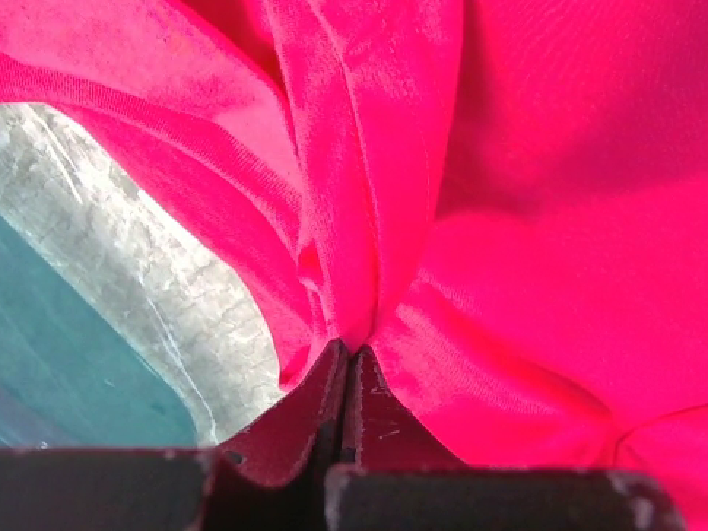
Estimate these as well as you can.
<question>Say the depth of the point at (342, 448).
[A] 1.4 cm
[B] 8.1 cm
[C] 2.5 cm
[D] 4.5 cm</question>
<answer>B</answer>
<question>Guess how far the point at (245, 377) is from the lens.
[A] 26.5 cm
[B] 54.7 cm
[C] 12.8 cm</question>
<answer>A</answer>
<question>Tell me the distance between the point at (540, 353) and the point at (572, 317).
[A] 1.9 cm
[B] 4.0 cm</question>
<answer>A</answer>
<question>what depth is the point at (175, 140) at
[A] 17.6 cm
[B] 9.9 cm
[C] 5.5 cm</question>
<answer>A</answer>
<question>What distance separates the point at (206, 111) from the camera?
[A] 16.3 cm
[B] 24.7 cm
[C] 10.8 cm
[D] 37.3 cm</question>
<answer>A</answer>
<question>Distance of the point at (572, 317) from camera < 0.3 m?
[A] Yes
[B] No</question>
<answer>A</answer>
